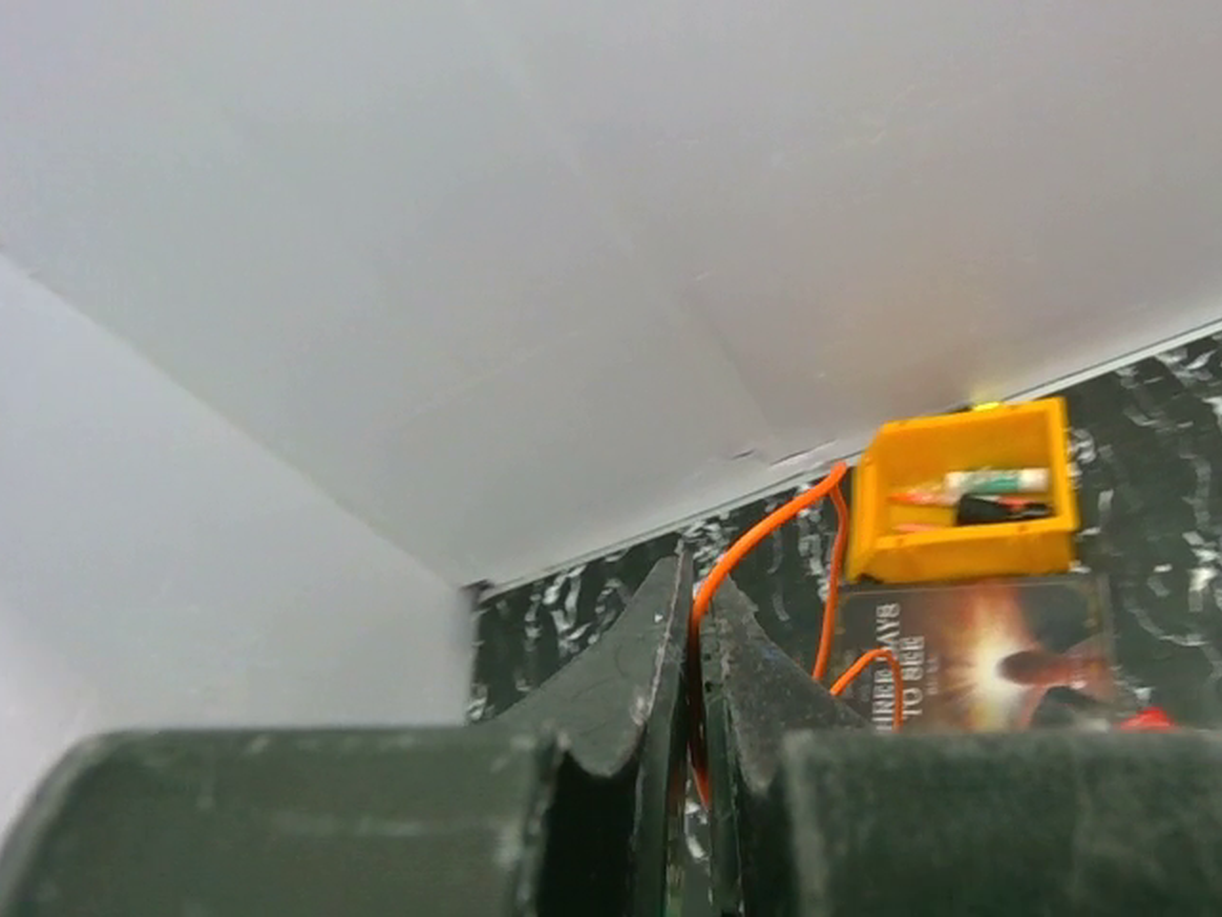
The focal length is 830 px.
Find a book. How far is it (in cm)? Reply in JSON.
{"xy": [1001, 640], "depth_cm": 60.8}
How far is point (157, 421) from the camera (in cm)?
63.7
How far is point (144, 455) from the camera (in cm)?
61.5
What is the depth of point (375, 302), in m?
0.642
